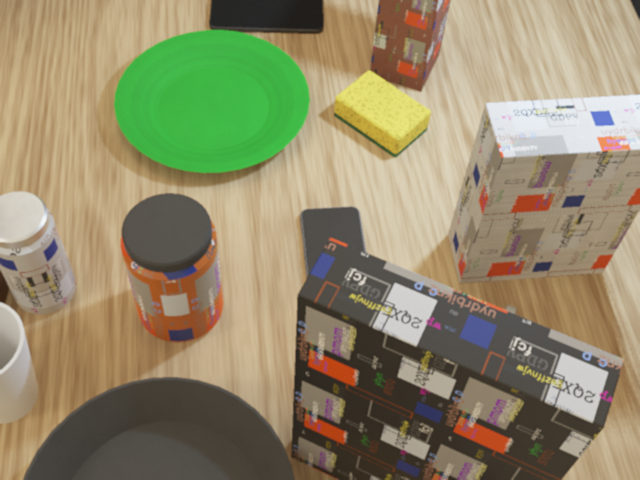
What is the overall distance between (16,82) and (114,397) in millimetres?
474

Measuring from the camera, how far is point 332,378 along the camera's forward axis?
0.64m

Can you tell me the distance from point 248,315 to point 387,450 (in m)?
0.26

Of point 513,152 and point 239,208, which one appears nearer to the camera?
point 513,152

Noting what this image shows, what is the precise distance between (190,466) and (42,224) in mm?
262

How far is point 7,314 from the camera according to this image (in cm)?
77.0

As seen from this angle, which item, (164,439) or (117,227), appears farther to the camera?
(117,227)

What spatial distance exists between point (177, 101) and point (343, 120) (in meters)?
0.20

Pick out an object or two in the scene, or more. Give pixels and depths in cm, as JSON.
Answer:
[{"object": "jar", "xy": [173, 266], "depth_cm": 76.0}, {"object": "sponge", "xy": [382, 113], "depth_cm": 101.8}]

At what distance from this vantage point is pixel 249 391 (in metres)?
0.85

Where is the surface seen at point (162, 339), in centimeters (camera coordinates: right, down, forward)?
(-15.9, 10.0, 86.9)

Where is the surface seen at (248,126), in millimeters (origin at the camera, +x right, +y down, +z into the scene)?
(-86, -137, 1038)

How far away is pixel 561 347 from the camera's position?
549 millimetres

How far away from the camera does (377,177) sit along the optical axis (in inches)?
39.65

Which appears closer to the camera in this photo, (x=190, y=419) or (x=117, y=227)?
(x=190, y=419)

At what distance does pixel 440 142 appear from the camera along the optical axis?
1.04 m

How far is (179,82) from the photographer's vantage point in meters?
1.07

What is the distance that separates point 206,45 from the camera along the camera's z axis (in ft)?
3.60
